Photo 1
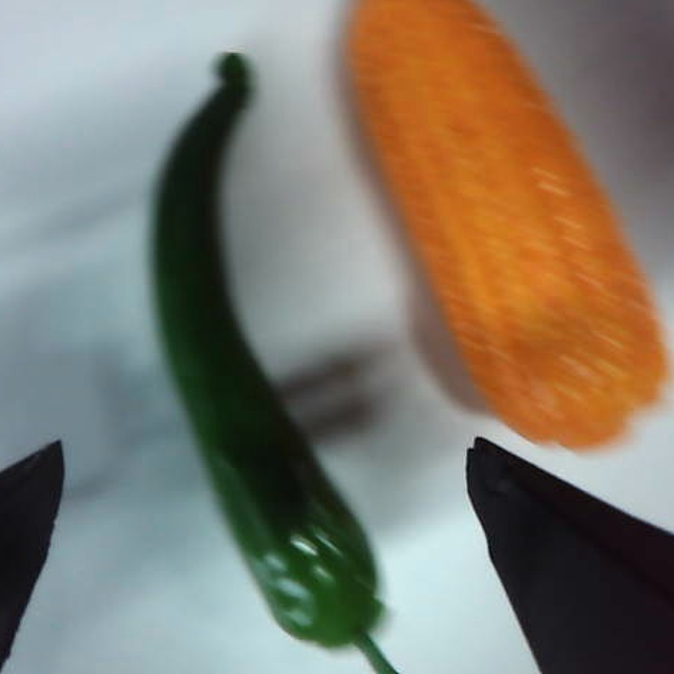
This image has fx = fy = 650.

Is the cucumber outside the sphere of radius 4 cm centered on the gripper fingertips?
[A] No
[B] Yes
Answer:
A
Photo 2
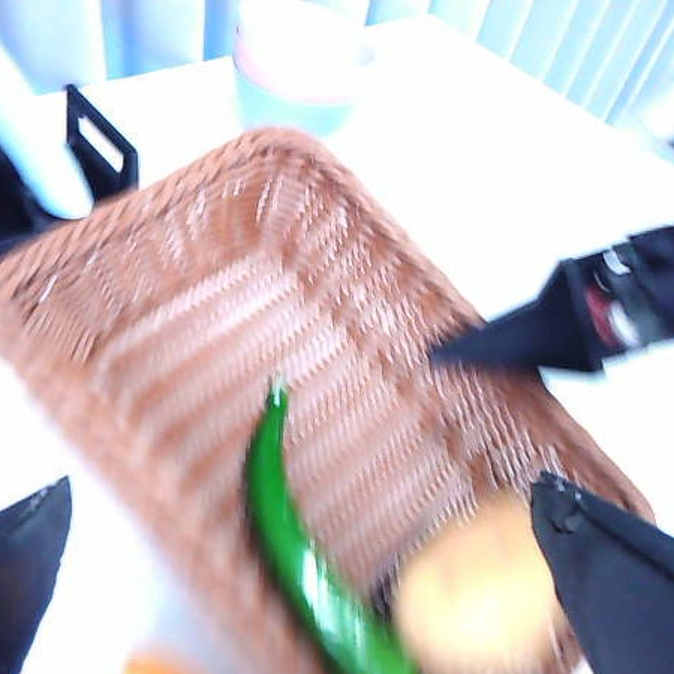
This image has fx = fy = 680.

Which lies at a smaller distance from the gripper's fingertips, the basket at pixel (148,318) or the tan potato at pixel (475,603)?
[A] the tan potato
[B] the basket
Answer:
A
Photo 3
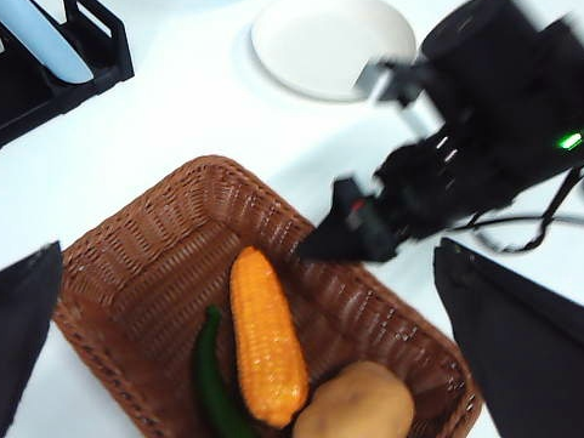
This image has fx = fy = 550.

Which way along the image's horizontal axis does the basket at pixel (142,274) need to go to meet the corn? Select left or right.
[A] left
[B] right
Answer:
B
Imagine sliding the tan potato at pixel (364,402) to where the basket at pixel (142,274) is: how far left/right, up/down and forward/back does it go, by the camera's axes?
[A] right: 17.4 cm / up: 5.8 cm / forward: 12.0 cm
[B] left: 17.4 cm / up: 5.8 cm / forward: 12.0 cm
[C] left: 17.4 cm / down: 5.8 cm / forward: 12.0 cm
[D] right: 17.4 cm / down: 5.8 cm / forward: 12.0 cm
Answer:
B
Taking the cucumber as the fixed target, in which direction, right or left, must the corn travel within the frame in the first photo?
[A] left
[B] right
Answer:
A
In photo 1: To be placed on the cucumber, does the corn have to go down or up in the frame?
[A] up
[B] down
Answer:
B
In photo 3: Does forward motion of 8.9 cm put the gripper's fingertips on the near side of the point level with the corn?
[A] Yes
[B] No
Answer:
A
